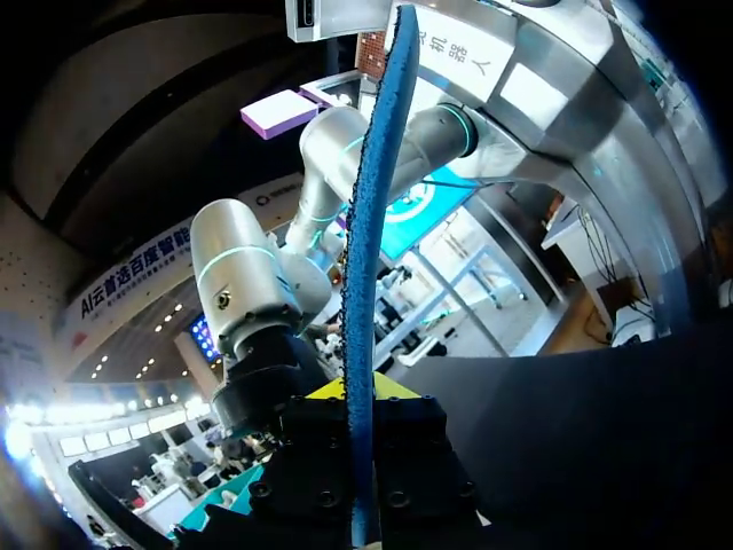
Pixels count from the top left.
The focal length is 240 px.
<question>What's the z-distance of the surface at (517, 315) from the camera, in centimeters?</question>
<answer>Approximately 214.6 cm</answer>
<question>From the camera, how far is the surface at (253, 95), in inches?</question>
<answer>Approximately 127.1 in</answer>
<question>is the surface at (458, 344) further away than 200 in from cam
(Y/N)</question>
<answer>N</answer>
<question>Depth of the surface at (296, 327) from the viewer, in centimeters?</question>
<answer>Approximately 22.1 cm</answer>
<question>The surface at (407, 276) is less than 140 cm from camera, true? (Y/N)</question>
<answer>N</answer>
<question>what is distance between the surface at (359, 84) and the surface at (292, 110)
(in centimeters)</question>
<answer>Approximately 136.4 cm</answer>
